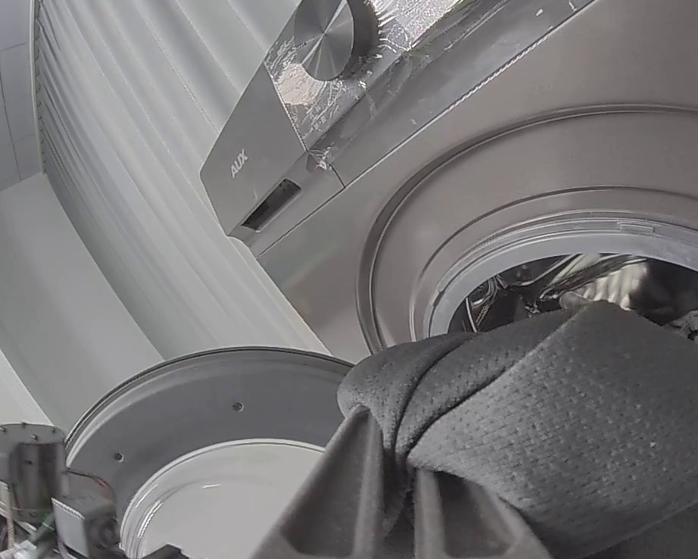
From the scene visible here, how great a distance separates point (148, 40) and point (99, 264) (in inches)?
122.09

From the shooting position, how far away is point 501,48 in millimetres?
163

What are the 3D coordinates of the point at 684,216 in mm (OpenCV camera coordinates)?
(179, -26, 165)

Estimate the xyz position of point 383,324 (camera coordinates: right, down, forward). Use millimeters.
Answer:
(34, 46, 399)

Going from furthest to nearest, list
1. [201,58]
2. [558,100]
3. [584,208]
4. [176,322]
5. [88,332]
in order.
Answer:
[88,332] > [176,322] > [201,58] > [584,208] > [558,100]

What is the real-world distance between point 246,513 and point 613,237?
372 millimetres

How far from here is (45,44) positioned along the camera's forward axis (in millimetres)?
1954

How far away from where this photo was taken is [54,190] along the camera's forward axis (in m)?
3.541

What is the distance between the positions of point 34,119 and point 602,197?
13.534ft

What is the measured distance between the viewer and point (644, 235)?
0.181 m

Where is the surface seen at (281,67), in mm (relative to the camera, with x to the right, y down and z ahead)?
(-54, -156, 264)

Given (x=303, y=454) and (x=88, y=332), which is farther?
(x=88, y=332)

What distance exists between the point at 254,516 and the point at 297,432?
3.48 inches

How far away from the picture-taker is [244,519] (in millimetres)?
343

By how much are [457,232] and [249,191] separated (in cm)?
20.4

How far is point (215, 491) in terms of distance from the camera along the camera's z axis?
35.1 cm

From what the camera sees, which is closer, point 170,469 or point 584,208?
point 584,208

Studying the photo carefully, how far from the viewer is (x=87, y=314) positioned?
11.472ft

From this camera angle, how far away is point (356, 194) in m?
0.292

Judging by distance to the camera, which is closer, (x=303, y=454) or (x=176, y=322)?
(x=303, y=454)

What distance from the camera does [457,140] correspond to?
0.213 meters

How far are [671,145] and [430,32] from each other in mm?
137

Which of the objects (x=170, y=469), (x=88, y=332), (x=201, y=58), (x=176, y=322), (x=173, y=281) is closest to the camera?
(x=170, y=469)
